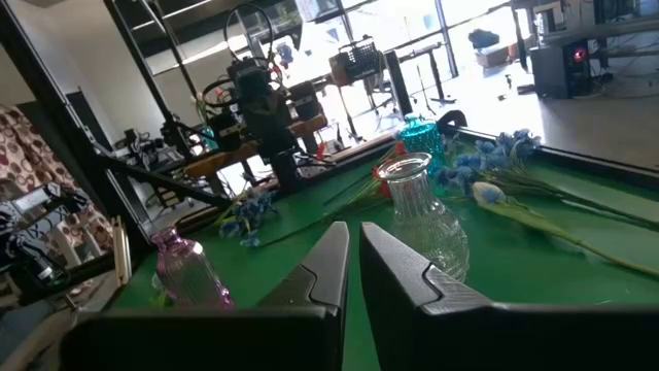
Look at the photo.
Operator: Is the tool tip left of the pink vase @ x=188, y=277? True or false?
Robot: False.
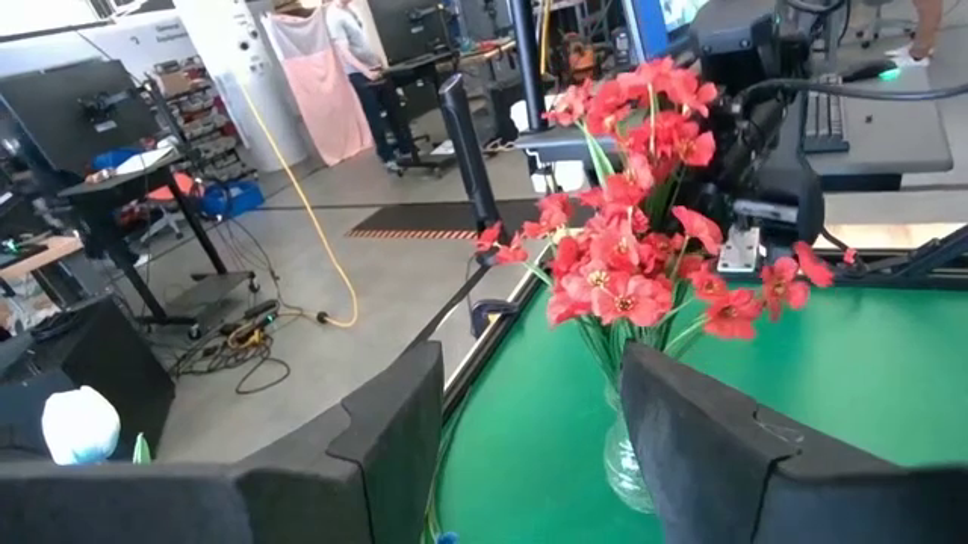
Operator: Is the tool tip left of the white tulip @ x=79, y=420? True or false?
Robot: False.
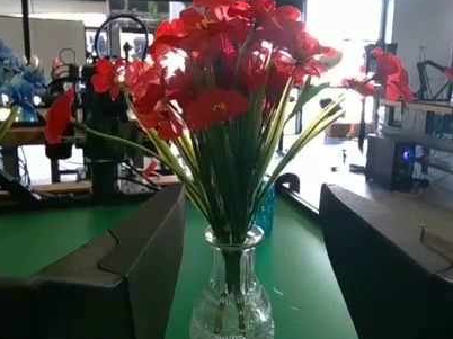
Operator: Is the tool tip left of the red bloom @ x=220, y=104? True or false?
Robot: False.
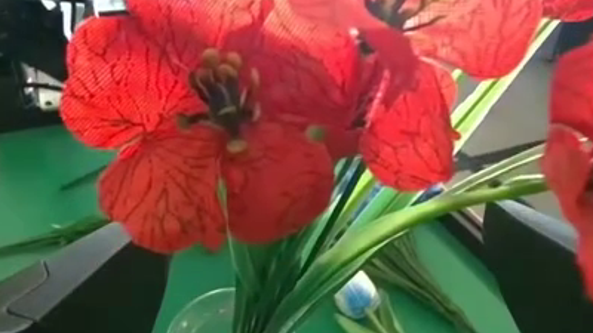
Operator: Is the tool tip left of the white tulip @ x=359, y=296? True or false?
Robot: True.
